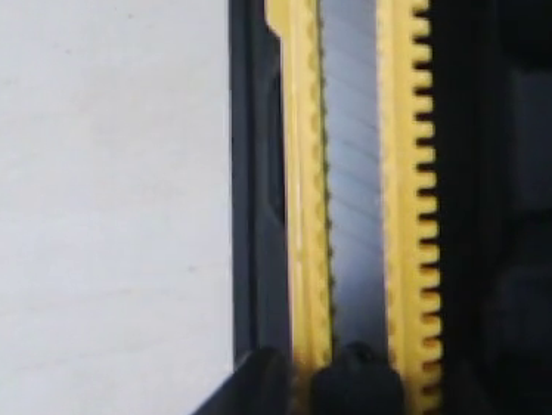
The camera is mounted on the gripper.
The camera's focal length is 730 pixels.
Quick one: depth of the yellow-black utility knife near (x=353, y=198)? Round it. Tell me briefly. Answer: Roughly 11 centimeters from the viewpoint.
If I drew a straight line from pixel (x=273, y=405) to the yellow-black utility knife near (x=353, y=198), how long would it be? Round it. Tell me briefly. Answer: Somewhere around 3 centimeters.
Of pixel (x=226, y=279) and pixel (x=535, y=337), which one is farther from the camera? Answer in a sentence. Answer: That would be pixel (x=226, y=279).
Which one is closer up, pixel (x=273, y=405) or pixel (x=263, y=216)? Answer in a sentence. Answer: That would be pixel (x=273, y=405).
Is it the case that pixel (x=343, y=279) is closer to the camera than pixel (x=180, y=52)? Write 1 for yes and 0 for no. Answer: 1
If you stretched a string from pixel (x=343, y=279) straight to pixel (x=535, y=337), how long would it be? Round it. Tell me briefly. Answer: About 4 centimeters.
